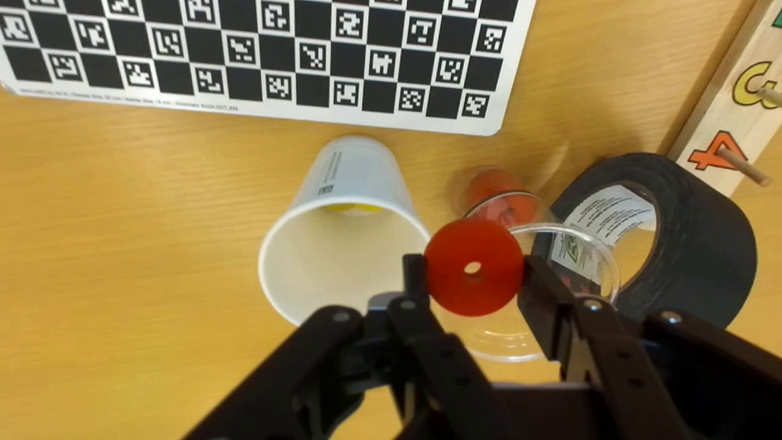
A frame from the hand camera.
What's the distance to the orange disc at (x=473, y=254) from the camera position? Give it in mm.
158 mm
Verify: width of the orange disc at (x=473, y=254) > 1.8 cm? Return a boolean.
true
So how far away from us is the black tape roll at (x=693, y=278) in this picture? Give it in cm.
22.3 cm
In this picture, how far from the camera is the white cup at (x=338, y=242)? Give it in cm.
29.9 cm
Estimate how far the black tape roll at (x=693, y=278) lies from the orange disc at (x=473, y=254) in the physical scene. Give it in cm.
13.8 cm
